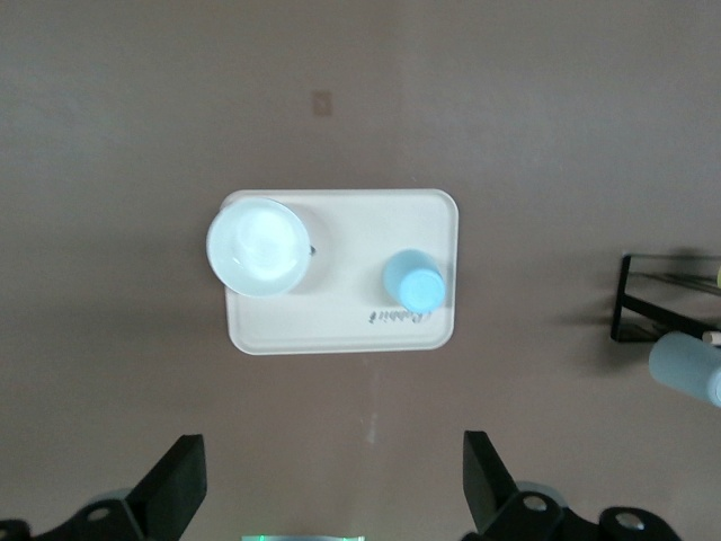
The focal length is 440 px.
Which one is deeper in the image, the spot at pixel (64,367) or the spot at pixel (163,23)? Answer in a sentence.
My answer is the spot at pixel (64,367).

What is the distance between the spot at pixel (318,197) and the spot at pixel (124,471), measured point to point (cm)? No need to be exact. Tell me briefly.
~48 cm

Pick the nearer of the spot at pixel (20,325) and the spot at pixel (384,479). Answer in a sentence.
I'd say the spot at pixel (20,325).

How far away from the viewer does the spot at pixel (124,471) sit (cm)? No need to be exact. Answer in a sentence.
The spot at pixel (124,471) sits about 62 cm away.

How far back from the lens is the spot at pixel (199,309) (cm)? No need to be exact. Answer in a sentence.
The spot at pixel (199,309) sits about 58 cm away.

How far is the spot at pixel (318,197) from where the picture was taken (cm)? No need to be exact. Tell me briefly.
Close to 56 cm.

